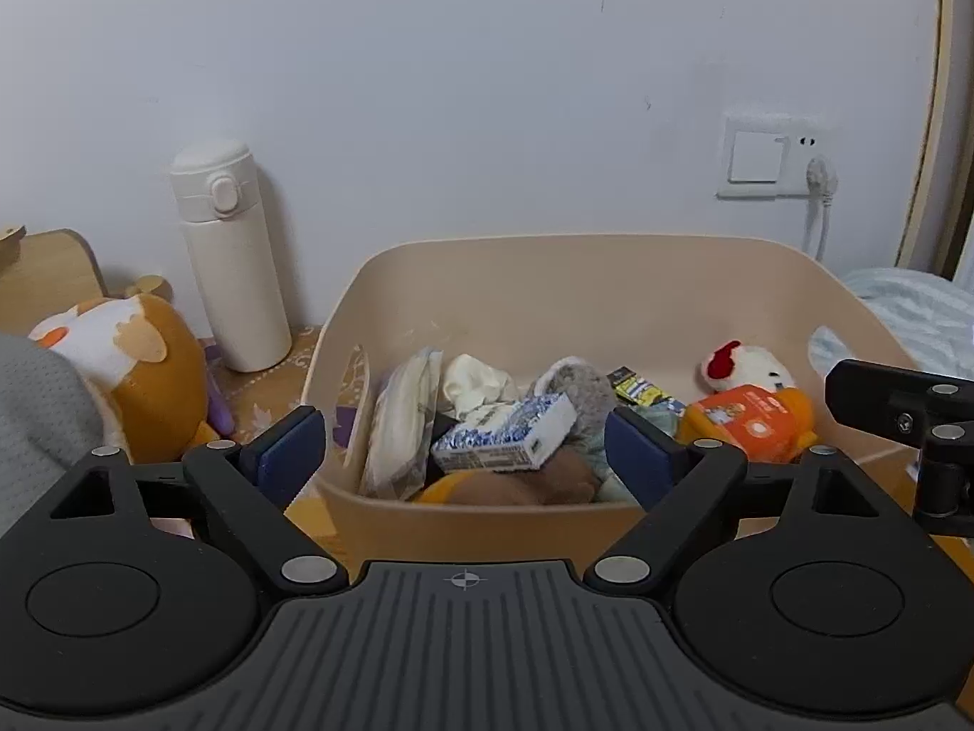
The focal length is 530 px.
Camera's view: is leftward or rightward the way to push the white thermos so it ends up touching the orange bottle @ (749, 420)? rightward
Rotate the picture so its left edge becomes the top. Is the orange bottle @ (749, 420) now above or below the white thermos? below
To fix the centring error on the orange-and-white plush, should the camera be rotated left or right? left
